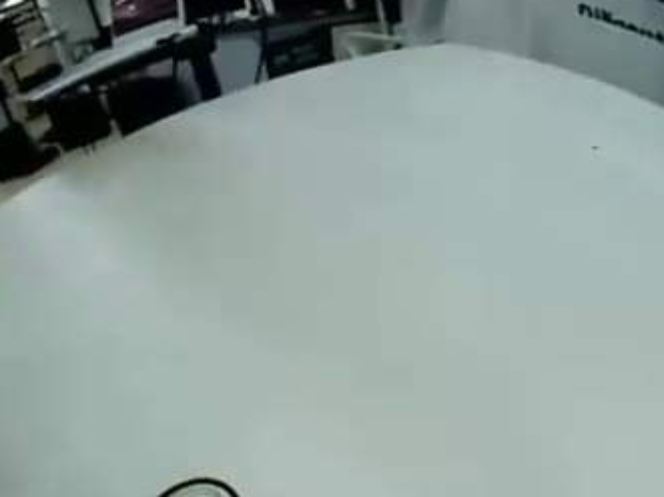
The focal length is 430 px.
What's the length of the vector from the spot at (556, 465) to the spot at (450, 355)?
(A) 39 millimetres
(B) 67 millimetres
(C) 117 millimetres
(D) 22 millimetres
(B) 67 millimetres

What's the length of the vector from the spot at (394, 481) to the spot at (215, 103)?
(A) 919 millimetres
(B) 545 millimetres
(C) 192 millimetres
(D) 323 millimetres
(B) 545 millimetres

What's the length of the vector from the spot at (492, 79) to the spot at (416, 247)?
(A) 802 millimetres
(B) 300 millimetres
(C) 490 millimetres
(C) 490 millimetres

Let me know the depth of the spot at (492, 79).
(A) 294 millimetres
(B) 1209 millimetres
(C) 2455 millimetres
(D) 596 millimetres
(D) 596 millimetres

Need depth of the spot at (416, 247) from the camera.
(A) 168 millimetres
(B) 243 millimetres
(C) 352 millimetres
(D) 509 millimetres
(B) 243 millimetres

